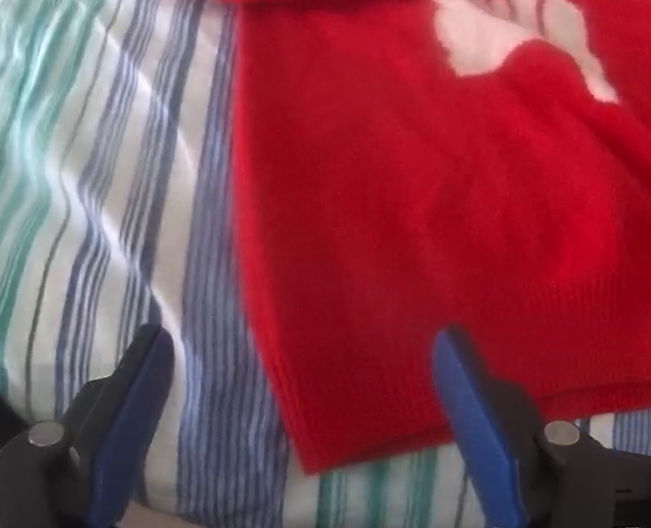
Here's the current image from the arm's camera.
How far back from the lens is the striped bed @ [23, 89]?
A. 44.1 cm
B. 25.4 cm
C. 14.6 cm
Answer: B.
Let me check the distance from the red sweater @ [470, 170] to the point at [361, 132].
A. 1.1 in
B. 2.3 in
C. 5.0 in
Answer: B.
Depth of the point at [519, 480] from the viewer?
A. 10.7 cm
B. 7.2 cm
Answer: B.
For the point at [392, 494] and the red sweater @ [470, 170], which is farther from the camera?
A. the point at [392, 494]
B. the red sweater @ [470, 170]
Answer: B.
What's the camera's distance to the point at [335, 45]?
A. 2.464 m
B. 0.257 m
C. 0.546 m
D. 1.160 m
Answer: B.
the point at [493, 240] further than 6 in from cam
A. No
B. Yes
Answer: B.
